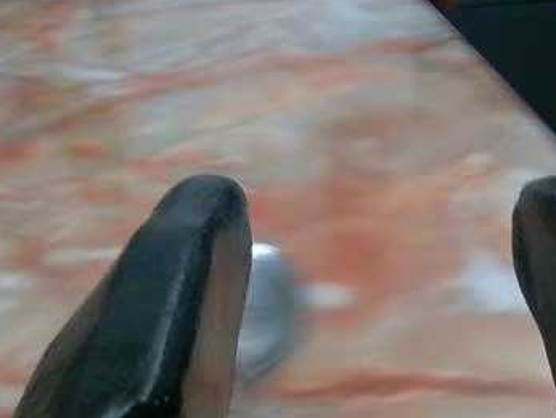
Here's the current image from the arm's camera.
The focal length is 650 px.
Where along the depth axis is the spoon @ (267, 301), counting from the camera? Tell me briefly. Answer: Somewhere near 212 millimetres.
From where this photo was taken, how far away is the spot at (381, 92)? Tell me briefly. Answer: Maybe 417 millimetres.
how much deeper in the frame is the spot at (90, 105) than the spot at (155, 282)
Tell me briefly. Answer: 381 millimetres farther.
Taking 800 millimetres as the threshold, is the spot at (327, 90) beyond it from the camera? Answer: nope
Tell me how far into the scene the spot at (365, 131) sits, measured from the camera. Tell me briefly. Answer: Somewhere near 364 millimetres.
